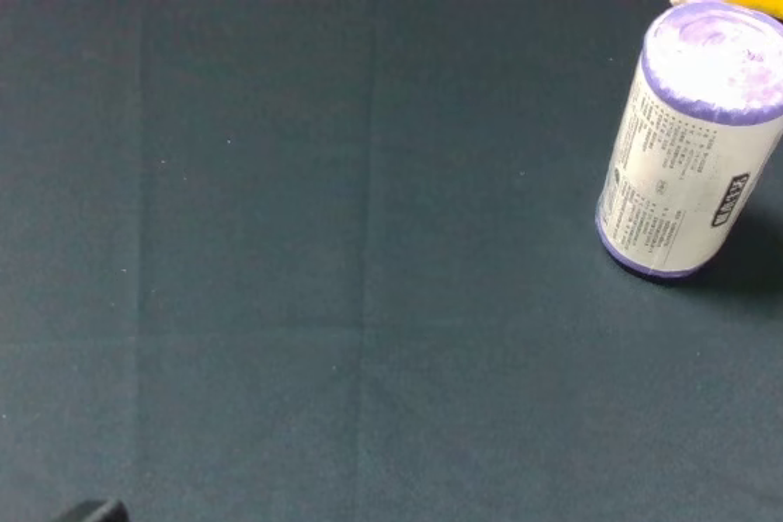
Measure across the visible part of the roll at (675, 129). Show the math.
Physical span ≈ 6.4 cm
Edge pixels: (626, 104), (761, 173)
Span in pixels = √((761 − 626)² + (173 − 104)²) = 152 px
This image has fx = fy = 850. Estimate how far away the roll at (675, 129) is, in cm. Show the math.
Distance from the camera = focal length × physical span / span in pixels = 850 × 6.4 / 152 = 35.8 cm
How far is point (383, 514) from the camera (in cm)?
35.3
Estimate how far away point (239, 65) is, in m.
0.485
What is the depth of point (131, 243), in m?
0.418
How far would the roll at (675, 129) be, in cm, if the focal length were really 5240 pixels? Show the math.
Distance from the camera = focal length × physical span / span in pixels = 5240 × 6.4 / 152 = 220.6 cm
